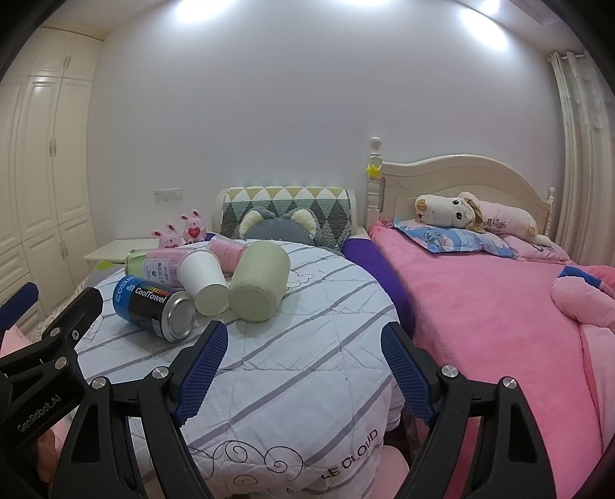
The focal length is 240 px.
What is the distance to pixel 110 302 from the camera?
299 millimetres

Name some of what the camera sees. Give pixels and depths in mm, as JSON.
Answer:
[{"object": "white cup", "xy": [203, 282], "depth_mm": 286}, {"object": "pink bed", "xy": [499, 307], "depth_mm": 527}, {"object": "green cup", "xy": [259, 286], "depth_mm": 270}]

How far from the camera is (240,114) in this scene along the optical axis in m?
1.128

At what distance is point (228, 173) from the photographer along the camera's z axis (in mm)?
1277

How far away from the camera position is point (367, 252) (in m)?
0.925

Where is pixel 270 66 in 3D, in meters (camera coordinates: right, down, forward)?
(-0.187, -1.122, 0.996)

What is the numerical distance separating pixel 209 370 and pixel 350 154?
131.6cm

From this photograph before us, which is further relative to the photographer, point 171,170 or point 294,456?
point 171,170

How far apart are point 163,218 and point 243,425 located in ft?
5.287

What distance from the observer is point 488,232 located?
1.048m

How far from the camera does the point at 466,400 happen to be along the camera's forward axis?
0.179ft

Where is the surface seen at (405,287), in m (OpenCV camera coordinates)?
(0.337, 0.079, 0.727)

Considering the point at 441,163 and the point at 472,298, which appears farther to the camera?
the point at 441,163

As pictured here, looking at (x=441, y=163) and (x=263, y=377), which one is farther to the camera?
(x=441, y=163)

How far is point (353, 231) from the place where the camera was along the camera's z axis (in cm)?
116.4

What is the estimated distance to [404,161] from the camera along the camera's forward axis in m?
1.185

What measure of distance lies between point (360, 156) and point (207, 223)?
989 mm

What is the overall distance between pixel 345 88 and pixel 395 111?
1.007 feet
